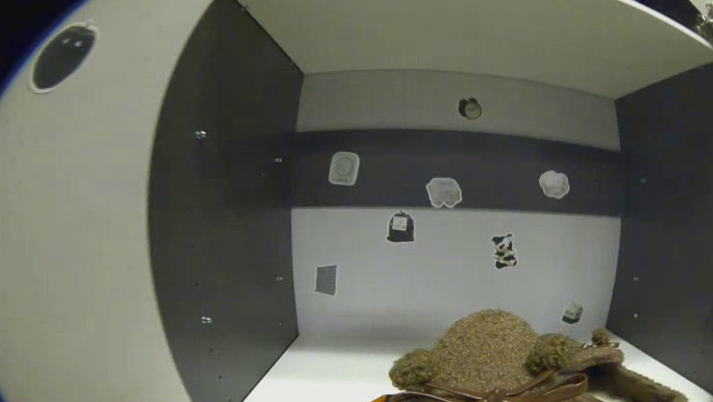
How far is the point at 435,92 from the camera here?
0.981 ft

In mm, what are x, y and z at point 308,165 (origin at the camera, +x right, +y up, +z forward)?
(-50, 42, 316)

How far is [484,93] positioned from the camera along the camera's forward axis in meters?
0.29

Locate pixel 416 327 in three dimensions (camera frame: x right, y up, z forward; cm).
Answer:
(6.6, -16.3, 31.8)

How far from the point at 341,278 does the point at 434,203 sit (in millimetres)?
135

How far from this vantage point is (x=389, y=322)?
32.2 centimetres

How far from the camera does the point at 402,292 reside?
0.32 m

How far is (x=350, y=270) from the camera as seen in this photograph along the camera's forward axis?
12.71 inches

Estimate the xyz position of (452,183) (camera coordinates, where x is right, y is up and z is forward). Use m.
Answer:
(0.096, 0.022, 0.304)

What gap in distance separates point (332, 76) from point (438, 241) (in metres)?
0.23

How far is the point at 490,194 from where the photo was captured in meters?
0.30

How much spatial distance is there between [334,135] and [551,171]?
0.777 feet

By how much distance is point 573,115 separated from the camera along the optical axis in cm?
28.2

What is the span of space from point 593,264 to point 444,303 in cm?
20.4

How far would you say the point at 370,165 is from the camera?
31.0cm

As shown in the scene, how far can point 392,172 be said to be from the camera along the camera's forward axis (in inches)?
12.15

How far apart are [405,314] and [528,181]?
0.22 metres

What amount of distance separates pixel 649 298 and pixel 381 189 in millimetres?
358
